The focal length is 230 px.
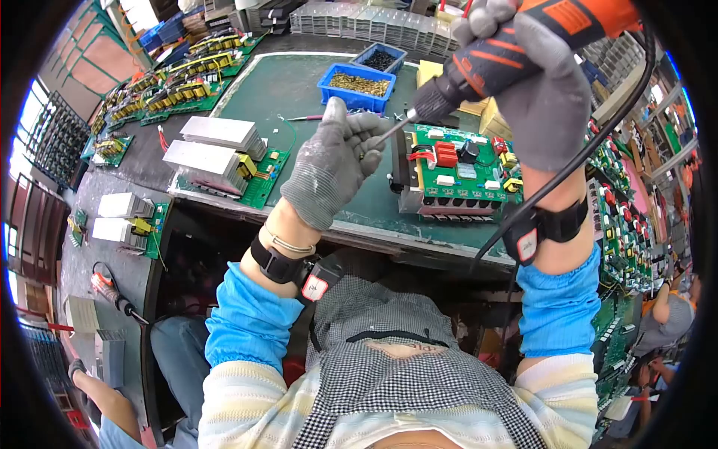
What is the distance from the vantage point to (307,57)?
1.699ft

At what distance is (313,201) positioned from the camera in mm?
220

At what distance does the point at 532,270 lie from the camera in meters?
0.213

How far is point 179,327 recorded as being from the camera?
0.366 meters

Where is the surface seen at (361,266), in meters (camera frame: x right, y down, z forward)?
(0.012, 0.115, 0.583)

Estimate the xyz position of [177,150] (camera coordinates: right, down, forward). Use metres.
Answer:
(-0.324, -0.127, 0.306)

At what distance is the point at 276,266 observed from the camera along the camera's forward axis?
23.5cm

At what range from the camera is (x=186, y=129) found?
32.8cm

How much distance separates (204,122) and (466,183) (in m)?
0.458

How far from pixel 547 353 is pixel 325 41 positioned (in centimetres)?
86.7

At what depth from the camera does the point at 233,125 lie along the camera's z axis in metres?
0.326

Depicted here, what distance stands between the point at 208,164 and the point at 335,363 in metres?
0.336

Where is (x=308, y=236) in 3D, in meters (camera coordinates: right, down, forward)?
(-0.054, 0.017, 0.249)

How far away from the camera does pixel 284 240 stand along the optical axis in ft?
0.769

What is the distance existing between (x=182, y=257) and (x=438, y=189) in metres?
0.999

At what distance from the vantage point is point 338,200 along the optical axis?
0.239 metres

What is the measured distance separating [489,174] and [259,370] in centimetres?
39.8
